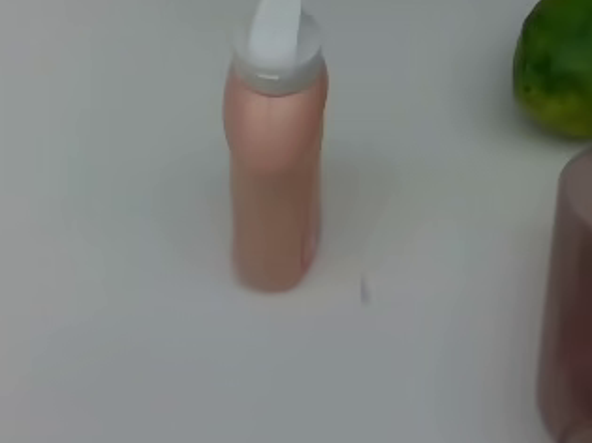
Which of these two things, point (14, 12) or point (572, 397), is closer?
point (572, 397)

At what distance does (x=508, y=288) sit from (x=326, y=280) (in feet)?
0.213

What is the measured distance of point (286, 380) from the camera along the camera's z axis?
1.289 ft

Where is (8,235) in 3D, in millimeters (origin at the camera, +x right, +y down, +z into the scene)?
(-108, 5, 429)

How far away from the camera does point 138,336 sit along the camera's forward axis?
404 millimetres

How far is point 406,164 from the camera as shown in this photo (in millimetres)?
446

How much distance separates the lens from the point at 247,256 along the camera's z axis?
40.0 cm

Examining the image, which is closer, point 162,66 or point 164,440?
point 164,440

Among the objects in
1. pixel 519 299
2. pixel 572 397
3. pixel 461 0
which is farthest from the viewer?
pixel 461 0

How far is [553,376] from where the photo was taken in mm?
347

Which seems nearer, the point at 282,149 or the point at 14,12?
the point at 282,149

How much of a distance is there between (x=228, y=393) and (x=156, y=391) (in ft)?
0.080

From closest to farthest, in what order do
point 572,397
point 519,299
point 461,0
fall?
point 572,397
point 519,299
point 461,0

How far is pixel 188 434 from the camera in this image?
38.2 centimetres

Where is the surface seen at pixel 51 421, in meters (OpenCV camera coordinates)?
(-0.081, 0.067, 0.385)

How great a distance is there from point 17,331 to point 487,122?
0.651 ft

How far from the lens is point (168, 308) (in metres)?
0.410

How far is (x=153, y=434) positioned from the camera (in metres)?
0.382

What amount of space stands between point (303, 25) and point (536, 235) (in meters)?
0.141

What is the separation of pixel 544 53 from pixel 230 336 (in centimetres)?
15.5

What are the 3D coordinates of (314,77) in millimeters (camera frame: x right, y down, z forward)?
(6, -43, 340)

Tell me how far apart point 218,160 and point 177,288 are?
0.060m

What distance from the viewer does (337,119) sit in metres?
0.460
